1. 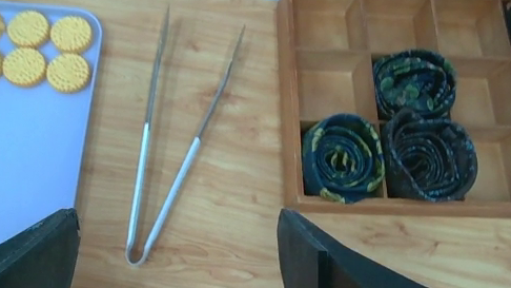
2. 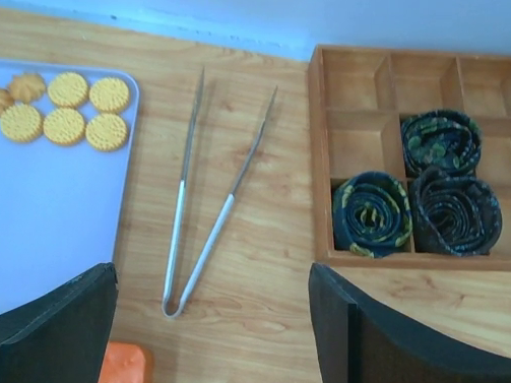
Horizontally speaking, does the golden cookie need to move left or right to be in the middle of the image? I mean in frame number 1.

right

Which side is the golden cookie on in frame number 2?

left

